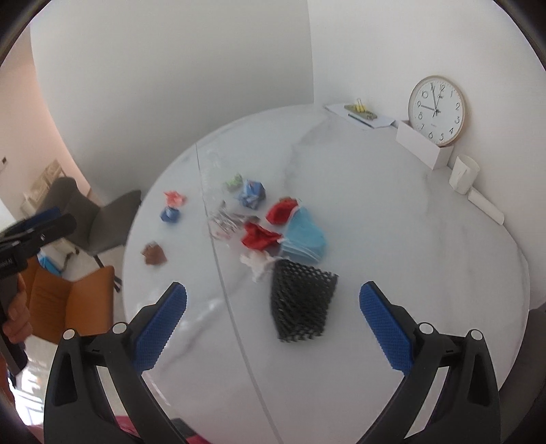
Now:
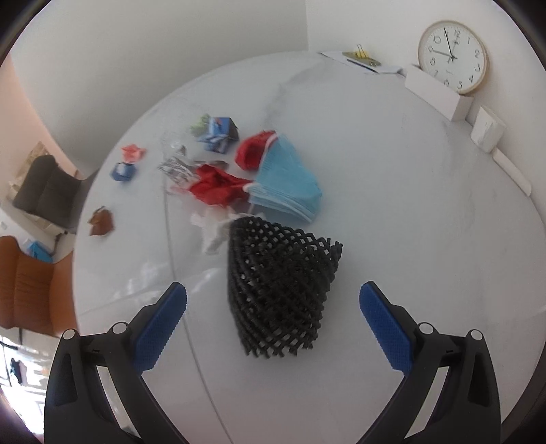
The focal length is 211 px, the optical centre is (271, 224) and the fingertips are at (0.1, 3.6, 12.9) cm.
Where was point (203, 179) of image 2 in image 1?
[249, 233]
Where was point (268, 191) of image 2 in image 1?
[292, 243]
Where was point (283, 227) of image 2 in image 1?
[301, 265]
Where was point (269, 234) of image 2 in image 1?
[295, 270]
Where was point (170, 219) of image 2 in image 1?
[219, 257]
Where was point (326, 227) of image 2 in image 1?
[328, 265]
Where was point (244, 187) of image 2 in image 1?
[278, 240]
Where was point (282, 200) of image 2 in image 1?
[301, 248]
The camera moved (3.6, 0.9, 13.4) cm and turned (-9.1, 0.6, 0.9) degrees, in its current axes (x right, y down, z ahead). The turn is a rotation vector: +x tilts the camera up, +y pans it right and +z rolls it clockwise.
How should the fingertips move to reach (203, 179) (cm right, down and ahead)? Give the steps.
In image 1: (249, 233)
Lens distortion: too large to triangulate
Depth ≈ 23.7 cm
Right of the camera ≈ -8.1 cm
Down from the camera ≈ -5.3 cm
Offset = (right, down, depth) - fingertips = (-8.1, -5.3, 23.7) - (0.1, 3.6, 12.9) = (-8.2, -8.9, 10.8) cm
Would the fingertips close on that exact spot? no
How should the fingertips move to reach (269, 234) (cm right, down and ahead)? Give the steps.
In image 1: (295, 270)
Lens distortion: small
Without the rotation = (295, 270) rotated by (9.1, -0.6, -0.9) degrees = (293, 235)
Disparity in x = 293 - 269 = 24 px
Pixels from centre = 293 - 271 = 22 px
Depth = (focal length * move right - pixels from centre * move ahead) / disparity = (211 * 3.6 - 22 * 13.4) / 24 = (759.6 - 294.8) / 24 = 464.8 / 24 = 19.4 cm
Right of the camera = (x - centre x) * depth / focal length = (269 - 271) * 19.4 / 211 = -0.2 cm
Down from the camera = (y - centre y) * depth / focal length = (234 - 224) * 19.4 / 211 = 0.9 cm
Offset = (right, down, depth) - fingertips = (-0.2, 0.9, 19.4) - (0.1, 3.6, 12.9) = (-0.3, -2.7, 6.5) cm
Would the fingertips close on that exact spot? no
